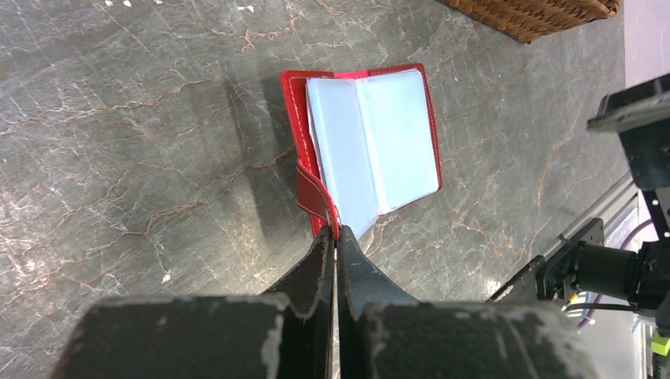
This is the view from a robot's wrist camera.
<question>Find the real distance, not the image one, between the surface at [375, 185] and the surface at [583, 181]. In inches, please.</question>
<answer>16.1</answer>
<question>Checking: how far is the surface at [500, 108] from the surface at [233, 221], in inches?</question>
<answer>11.3</answer>
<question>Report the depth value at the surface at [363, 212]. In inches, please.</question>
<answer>8.4</answer>
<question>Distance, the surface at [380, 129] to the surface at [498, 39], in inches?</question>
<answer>7.6</answer>
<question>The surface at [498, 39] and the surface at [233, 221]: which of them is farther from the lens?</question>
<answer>surface at [498, 39]</answer>
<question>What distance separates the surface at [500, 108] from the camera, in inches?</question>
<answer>13.5</answer>
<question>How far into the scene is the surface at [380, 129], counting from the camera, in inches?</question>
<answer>9.2</answer>
